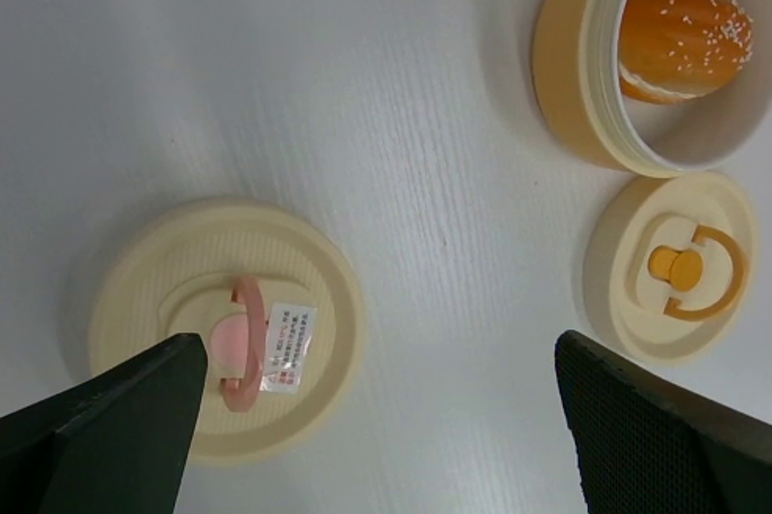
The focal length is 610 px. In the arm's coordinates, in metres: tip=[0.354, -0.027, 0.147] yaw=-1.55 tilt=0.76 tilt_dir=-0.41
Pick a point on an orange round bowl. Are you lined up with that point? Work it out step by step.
Orange round bowl: at (563, 57)
Where the gripper would land if it went straight down: (275, 267)
Offset right in the picture ≈ 0.129 m
Offset up in the picture ≈ 0.088 m
Picture right, in the arm's axes = (cos(yaw), sin(yaw)) = (cos(-1.55), sin(-1.55)) = (0.021, -1.000)
Picture up, in the arm's axes = (-sin(yaw), cos(yaw)) = (1.000, 0.021)
Move = offset right × picture right + offset up × picture up = 0.129 × (0.021, -1.000) + 0.088 × (1.000, 0.021) = (0.091, -0.127) m
Target = tip + move = (0.354, -0.027) + (0.091, -0.127) = (0.445, -0.154) m
Length of the move = √(0.091² + (-0.127)²) = 0.156 m
Lined up (within 0.02 m)? 0.156 ≥ 0.02, so no
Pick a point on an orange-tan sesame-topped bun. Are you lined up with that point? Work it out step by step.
Orange-tan sesame-topped bun: at (682, 30)
Where the gripper would land if it went straight down: (275, 267)
Offset right in the picture ≈ 0.168 m
Offset up in the picture ≈ 0.098 m
Picture right, in the arm's axes = (cos(yaw), sin(yaw)) = (cos(-1.55), sin(-1.55)) = (0.021, -1.000)
Picture up, in the arm's axes = (-sin(yaw), cos(yaw)) = (1.000, 0.021)
Move = offset right × picture right + offset up × picture up = 0.168 × (0.021, -1.000) + 0.098 × (1.000, 0.021) = (0.102, -0.166) m
Target = tip + move = (0.354, -0.027) + (0.102, -0.166) = (0.456, -0.193) m
Length of the move = √(0.102² + (-0.166)²) = 0.195 m
Lined up (within 0.02 m)? 0.195 ≥ 0.02, so no
